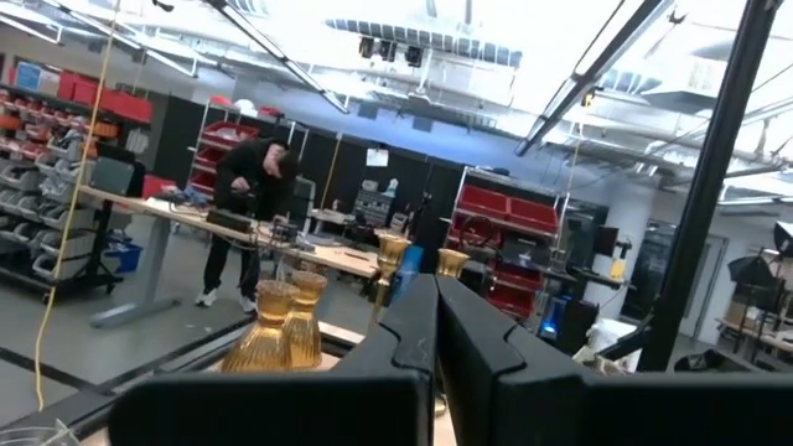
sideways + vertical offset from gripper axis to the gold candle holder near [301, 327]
left by 116 mm, down by 192 mm
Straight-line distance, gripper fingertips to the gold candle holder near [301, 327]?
351 mm
